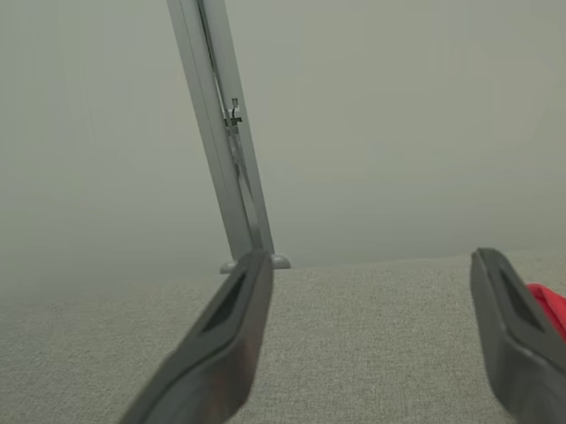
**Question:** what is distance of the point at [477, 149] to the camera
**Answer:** 69.6 centimeters.

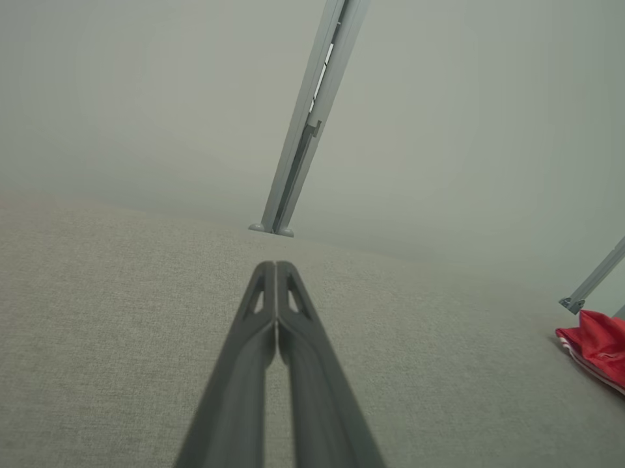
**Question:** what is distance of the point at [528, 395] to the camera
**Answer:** 33.1 centimeters.

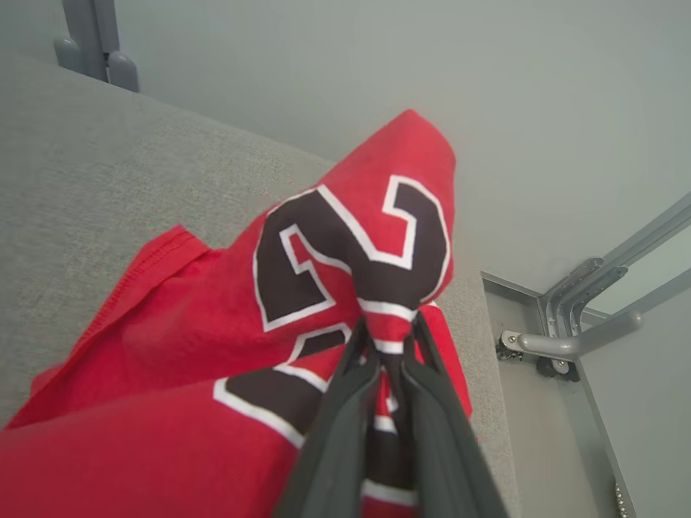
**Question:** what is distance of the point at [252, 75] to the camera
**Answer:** 58.9 centimeters.

